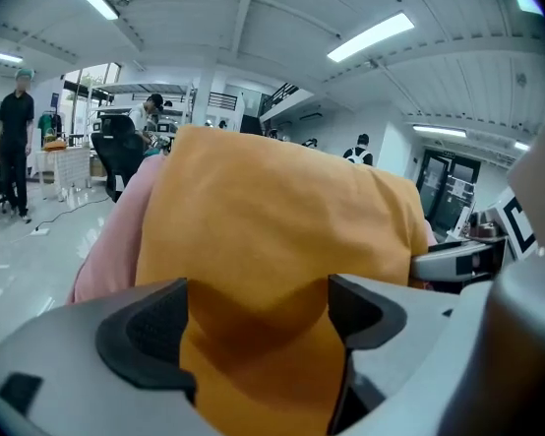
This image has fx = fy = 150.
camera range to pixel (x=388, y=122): 8 ft.
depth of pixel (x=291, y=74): 8 ft.
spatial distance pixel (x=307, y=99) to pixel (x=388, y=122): 7 ft.
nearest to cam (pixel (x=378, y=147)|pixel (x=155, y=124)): Pixel (x=155, y=124).
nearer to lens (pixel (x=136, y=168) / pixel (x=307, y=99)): Pixel (x=136, y=168).
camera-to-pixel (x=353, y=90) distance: 8 ft.
